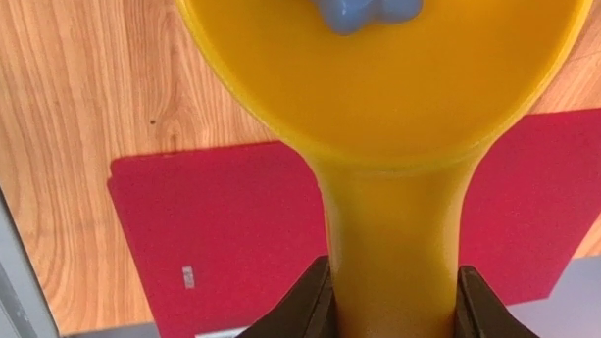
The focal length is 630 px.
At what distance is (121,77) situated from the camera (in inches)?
10.29

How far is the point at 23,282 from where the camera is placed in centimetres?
36.6

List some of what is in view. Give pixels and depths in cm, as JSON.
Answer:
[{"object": "yellow scoop", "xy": [386, 94], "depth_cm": 9.0}]

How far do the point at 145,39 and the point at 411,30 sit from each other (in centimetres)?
17.5

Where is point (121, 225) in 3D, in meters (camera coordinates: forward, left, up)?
(0.342, 0.090, -0.030)

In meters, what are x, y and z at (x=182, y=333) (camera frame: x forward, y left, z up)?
(0.449, 0.079, -0.114)

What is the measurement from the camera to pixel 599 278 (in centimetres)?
56.5

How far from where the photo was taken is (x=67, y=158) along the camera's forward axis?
293mm

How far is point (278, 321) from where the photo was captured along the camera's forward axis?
101 millimetres

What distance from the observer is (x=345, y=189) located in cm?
9.6

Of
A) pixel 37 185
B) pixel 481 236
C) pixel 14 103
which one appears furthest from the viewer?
pixel 481 236

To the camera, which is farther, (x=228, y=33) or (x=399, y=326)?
(x=399, y=326)

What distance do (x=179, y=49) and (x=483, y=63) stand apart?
184mm

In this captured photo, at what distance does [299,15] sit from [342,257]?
0.129 feet

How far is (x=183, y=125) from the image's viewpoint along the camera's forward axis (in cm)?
29.0

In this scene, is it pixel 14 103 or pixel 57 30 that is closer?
pixel 57 30

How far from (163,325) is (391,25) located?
0.38 metres

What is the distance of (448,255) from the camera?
102 mm
